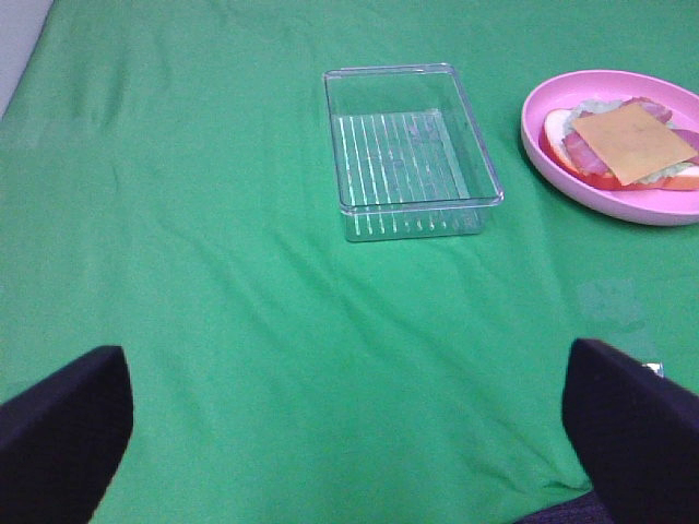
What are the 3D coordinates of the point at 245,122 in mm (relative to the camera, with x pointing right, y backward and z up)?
(-106, -557, 119)

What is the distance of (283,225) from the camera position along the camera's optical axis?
0.471m

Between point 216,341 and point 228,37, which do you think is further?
point 228,37

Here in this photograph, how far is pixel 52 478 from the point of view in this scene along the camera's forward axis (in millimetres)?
91

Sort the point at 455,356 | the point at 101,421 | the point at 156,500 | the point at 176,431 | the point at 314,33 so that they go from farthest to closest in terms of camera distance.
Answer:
the point at 314,33
the point at 455,356
the point at 176,431
the point at 156,500
the point at 101,421

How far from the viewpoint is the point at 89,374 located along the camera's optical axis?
0.333 ft

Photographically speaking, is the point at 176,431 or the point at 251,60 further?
the point at 251,60

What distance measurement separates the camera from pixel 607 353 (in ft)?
0.356

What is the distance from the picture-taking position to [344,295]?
425mm

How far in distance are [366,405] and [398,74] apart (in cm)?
33.2

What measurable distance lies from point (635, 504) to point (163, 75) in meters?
0.612

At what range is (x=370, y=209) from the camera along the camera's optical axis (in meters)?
0.427

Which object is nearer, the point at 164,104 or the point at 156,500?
the point at 156,500

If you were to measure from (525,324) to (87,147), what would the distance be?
43.1 cm

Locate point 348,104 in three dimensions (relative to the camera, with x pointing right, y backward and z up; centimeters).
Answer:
(0.2, -56.4, 14.0)

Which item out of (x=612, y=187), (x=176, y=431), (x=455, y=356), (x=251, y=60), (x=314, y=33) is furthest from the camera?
(x=314, y=33)

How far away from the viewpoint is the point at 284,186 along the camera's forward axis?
50.1 centimetres

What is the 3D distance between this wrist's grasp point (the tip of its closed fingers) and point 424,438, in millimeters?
261

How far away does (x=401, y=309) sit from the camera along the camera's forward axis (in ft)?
1.373

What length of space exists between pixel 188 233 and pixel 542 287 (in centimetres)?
29.7

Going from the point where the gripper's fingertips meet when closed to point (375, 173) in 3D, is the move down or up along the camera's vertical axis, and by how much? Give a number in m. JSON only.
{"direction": "up", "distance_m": 0.094}

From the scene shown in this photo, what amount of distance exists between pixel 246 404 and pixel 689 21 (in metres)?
0.735

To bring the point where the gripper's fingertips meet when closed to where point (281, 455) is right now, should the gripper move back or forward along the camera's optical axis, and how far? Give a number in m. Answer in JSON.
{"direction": "forward", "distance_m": 0.227}

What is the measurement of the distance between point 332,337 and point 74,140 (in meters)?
0.334

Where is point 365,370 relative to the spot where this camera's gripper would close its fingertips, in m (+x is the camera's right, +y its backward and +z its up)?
(0.013, -0.265, -0.063)

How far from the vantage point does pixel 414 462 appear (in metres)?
0.347

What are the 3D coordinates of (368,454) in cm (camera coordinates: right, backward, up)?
(1.4, -34.9, -14.0)
